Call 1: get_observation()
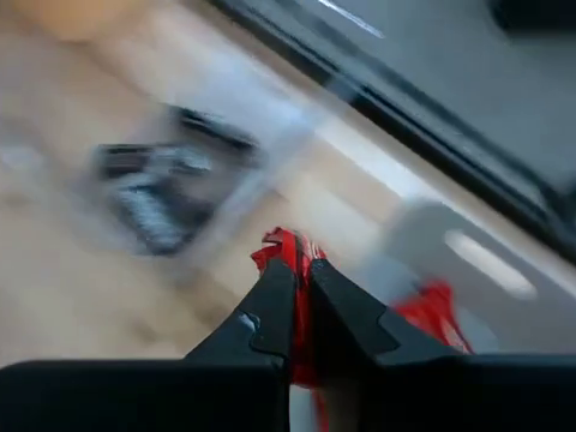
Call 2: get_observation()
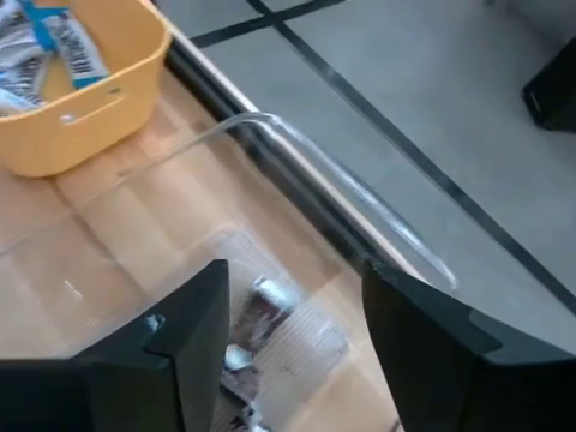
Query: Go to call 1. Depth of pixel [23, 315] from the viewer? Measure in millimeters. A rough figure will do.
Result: About 251 mm
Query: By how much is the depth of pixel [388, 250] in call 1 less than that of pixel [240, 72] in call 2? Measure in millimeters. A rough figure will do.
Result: 1200 mm
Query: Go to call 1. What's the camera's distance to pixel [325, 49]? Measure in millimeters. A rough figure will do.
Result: About 394 mm
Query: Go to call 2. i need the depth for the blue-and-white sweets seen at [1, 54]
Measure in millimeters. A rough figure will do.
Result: About 283 mm
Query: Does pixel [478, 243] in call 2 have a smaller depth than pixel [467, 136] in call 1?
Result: No
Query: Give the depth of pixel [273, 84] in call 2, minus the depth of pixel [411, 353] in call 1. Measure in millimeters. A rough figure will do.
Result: 1472 mm
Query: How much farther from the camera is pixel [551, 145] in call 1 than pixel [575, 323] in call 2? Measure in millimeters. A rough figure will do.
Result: 265 mm
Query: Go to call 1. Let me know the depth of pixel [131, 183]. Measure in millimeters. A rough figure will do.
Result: About 296 mm
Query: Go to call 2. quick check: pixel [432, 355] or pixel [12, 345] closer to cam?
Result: Pixel [432, 355]
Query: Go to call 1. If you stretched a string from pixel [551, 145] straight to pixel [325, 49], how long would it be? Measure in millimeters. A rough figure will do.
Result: About 1630 mm
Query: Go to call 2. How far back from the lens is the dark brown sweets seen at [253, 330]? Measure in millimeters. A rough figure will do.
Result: About 251 mm
